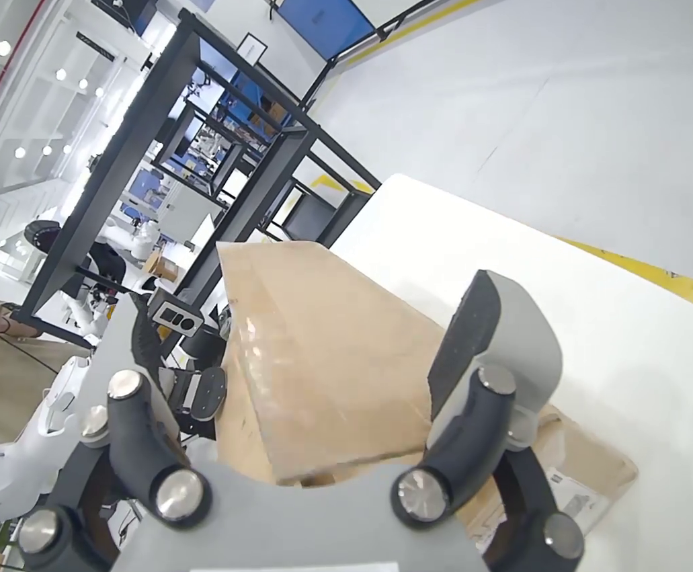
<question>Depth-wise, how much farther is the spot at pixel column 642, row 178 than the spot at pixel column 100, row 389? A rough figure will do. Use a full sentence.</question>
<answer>The spot at pixel column 642, row 178 is more remote from the camera than the spot at pixel column 100, row 389 by 3ft.</answer>
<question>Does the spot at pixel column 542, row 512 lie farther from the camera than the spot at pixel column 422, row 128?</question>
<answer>no</answer>
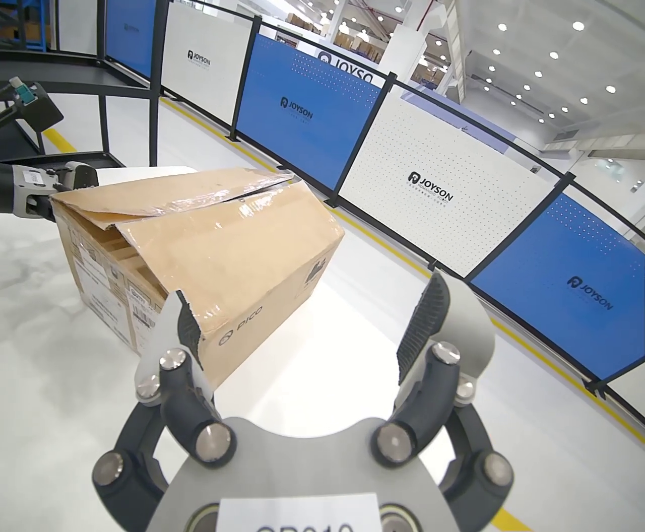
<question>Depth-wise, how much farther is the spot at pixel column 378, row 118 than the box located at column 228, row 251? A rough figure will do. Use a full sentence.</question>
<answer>The spot at pixel column 378, row 118 is more remote from the camera than the box located at column 228, row 251 by 6ft.</answer>
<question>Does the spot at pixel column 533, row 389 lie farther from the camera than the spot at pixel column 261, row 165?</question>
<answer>no</answer>
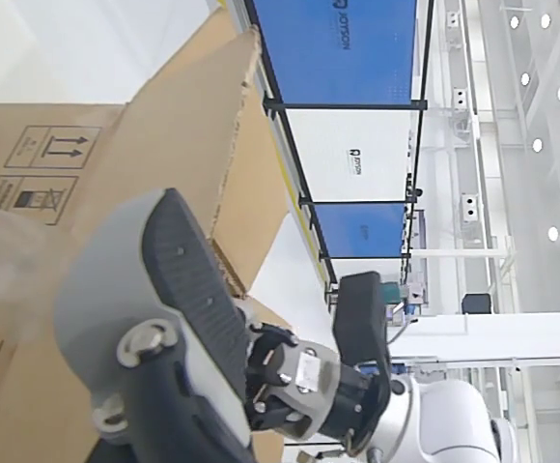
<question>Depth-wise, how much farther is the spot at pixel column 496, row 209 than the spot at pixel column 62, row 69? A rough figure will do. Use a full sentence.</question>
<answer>The spot at pixel column 496, row 209 is more remote from the camera than the spot at pixel column 62, row 69 by 20ft.</answer>
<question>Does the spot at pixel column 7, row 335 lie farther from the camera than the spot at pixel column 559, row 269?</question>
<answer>no</answer>
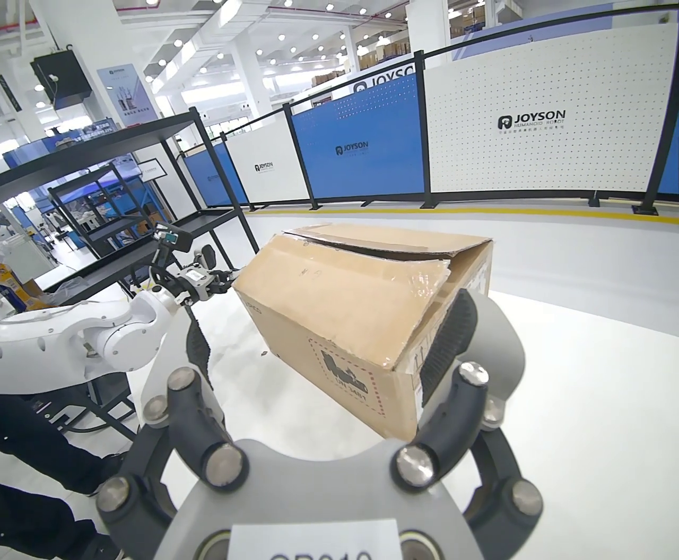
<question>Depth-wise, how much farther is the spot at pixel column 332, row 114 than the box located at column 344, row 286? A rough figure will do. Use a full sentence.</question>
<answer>The spot at pixel column 332, row 114 is more remote from the camera than the box located at column 344, row 286 by 7ft.</answer>
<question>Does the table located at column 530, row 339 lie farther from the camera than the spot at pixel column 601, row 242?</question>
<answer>no</answer>
